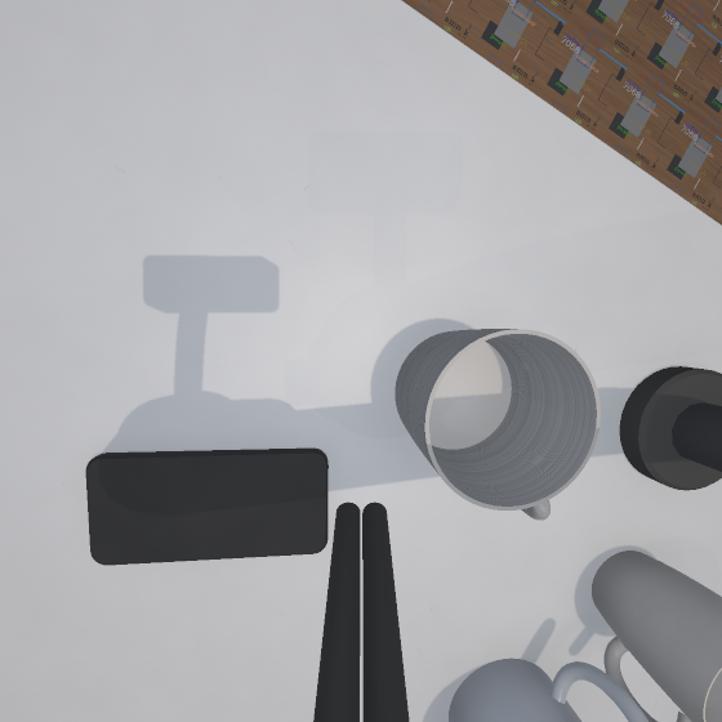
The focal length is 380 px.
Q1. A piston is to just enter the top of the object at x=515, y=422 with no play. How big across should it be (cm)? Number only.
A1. 9

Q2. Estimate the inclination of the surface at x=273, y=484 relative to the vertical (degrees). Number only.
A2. 90

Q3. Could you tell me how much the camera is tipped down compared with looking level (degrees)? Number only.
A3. 81

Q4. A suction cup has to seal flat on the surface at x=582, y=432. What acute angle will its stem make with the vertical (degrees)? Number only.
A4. 90

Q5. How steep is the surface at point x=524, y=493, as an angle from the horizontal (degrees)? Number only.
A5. 90

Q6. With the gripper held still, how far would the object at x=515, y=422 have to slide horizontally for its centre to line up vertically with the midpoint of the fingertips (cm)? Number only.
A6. 8

